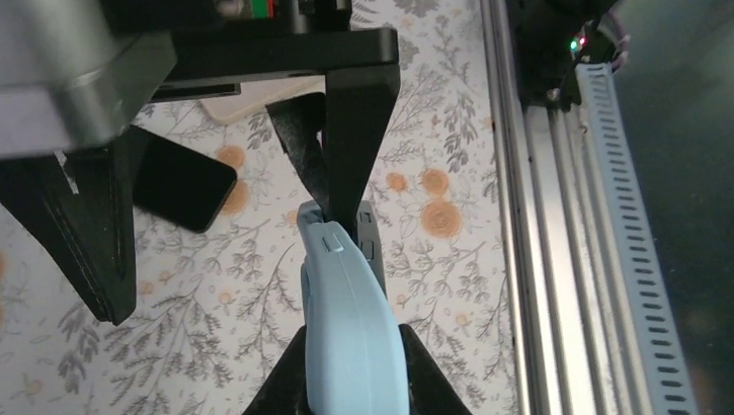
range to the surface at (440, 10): 55.0 centimetres
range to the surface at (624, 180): 47.2 centimetres
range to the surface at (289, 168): 42.5 centimetres
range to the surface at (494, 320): 39.3 centimetres
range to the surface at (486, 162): 46.3 centimetres
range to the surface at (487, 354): 37.9 centimetres
